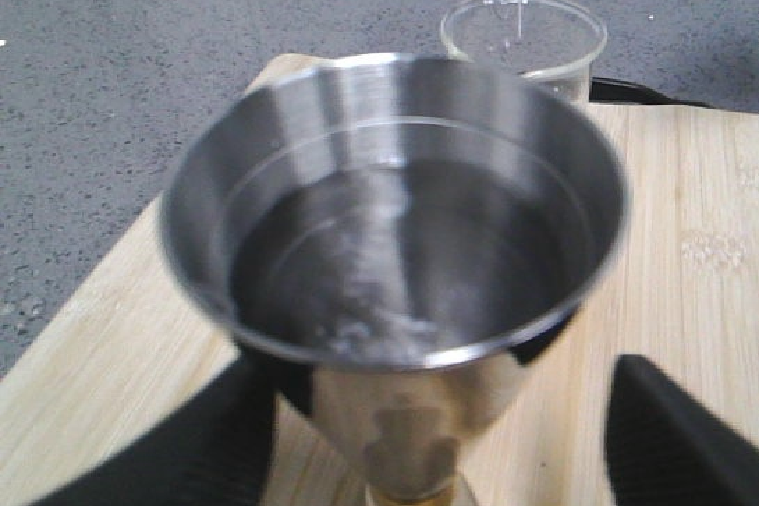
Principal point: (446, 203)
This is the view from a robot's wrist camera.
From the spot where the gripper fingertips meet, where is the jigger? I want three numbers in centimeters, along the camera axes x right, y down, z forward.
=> (-0.8, -3.0, -1.1)
